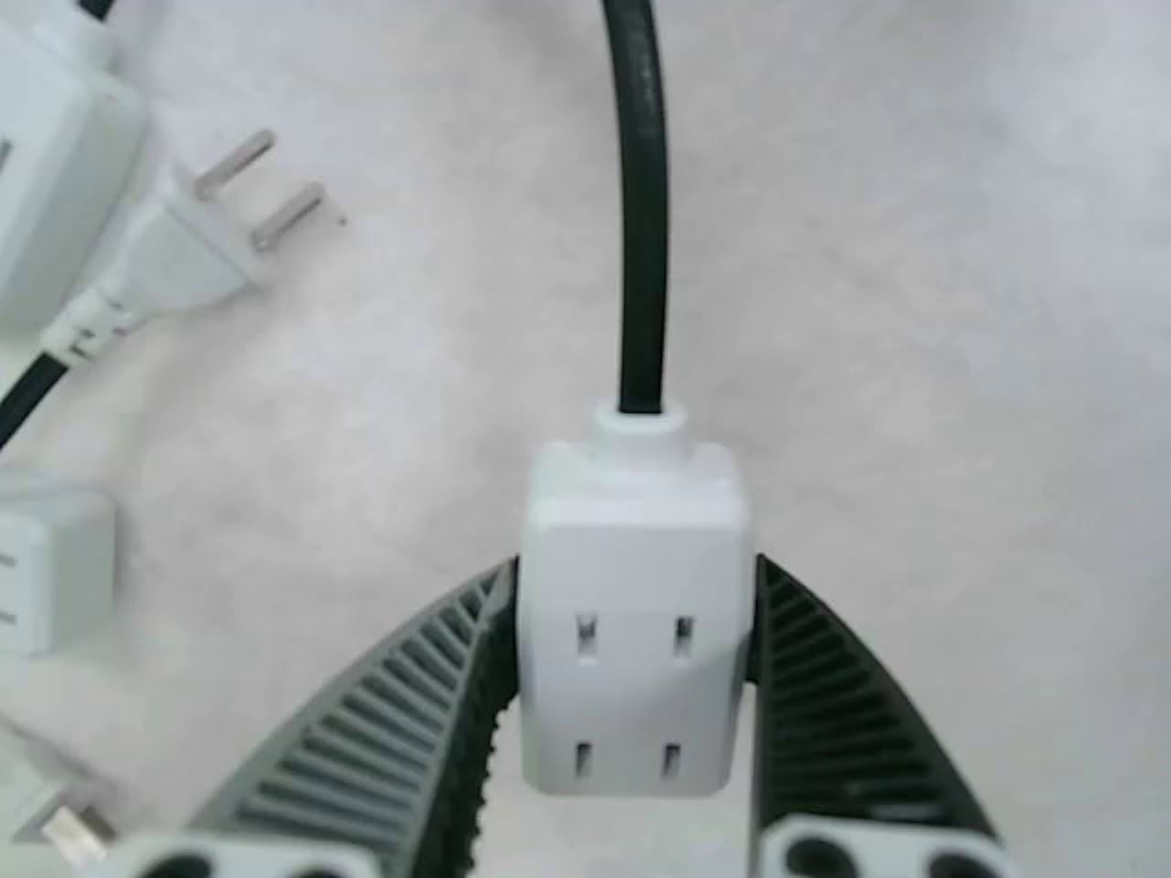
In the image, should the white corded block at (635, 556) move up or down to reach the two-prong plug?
Up.

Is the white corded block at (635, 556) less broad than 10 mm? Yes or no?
No.

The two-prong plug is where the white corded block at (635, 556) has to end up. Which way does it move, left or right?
Left.

